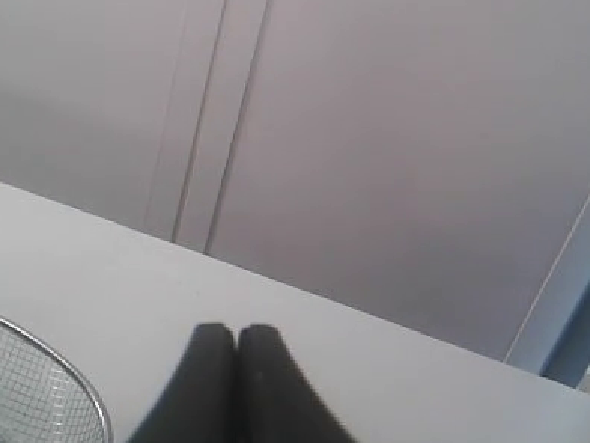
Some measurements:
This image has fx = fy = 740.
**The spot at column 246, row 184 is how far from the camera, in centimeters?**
Roughly 102.5 cm.

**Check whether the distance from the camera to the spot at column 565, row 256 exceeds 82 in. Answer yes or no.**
No.

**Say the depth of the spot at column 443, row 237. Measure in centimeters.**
About 101.0 cm.

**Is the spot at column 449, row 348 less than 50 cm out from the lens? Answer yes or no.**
No.

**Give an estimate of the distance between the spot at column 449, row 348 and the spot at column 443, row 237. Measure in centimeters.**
Approximately 20.3 cm.

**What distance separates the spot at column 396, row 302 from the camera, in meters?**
The depth is 1.064 m.

